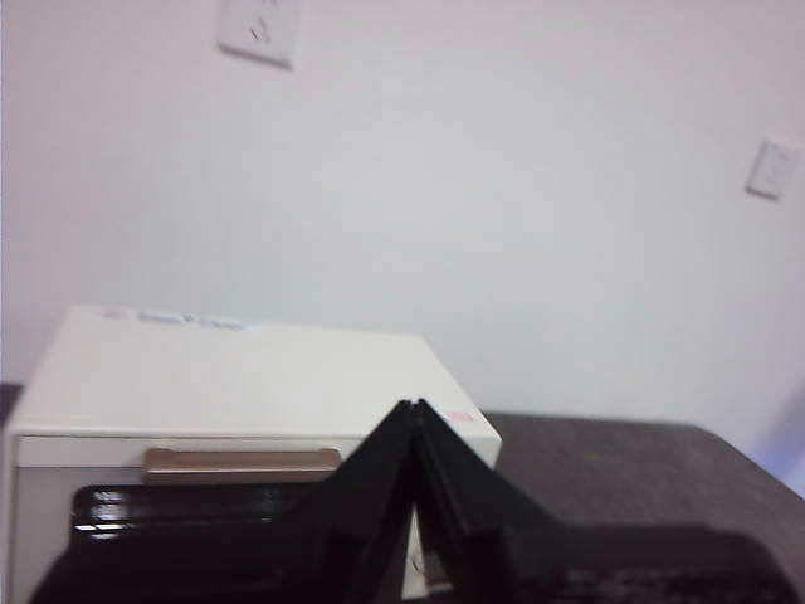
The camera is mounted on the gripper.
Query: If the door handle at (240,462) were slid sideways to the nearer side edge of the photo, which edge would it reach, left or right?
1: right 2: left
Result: 2
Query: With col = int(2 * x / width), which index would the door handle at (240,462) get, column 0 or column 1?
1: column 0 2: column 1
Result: 1
